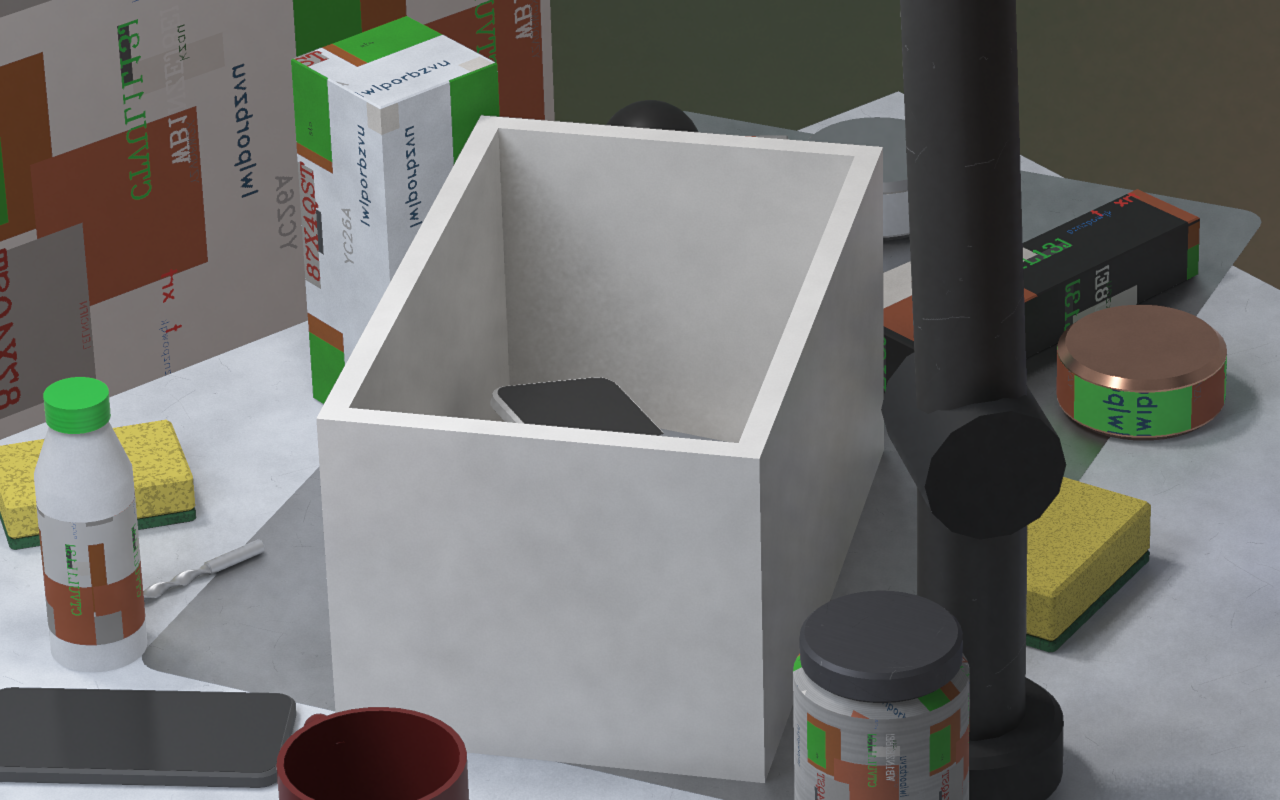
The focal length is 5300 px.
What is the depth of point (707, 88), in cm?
507.5
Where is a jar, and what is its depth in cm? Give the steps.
Pixel: (881, 701)
Endpoints: (793, 695), (968, 695)
Size in the image = 968 - 793 = 175 px
True size ≈ 7.4 cm
Depth = focal length * true size / size in the image = 5300 * 7.4 / 175 = 224.1 cm
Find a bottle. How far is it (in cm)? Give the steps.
Pixel: (88, 532)
Endpoints: (74, 377), (101, 671)
Size in the image = sqrt((101 - 74)^2 + (671 - 377)^2) = 295 px
True size ≈ 14.4 cm
Depth = focal length * true size / size in the image = 5300 * 14.4 / 295 = 258.7 cm
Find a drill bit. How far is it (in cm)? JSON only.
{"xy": [207, 568], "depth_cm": 255.2}
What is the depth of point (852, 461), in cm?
255.0
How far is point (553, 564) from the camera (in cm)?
235.5
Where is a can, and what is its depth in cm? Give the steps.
Pixel: (1141, 372)
Endpoints: (1057, 373), (1226, 373)
Size in the image = 1226 - 1057 = 169 px
True size ≈ 8.4 cm
Depth = focal length * true size / size in the image = 5300 * 8.4 / 169 = 263.4 cm
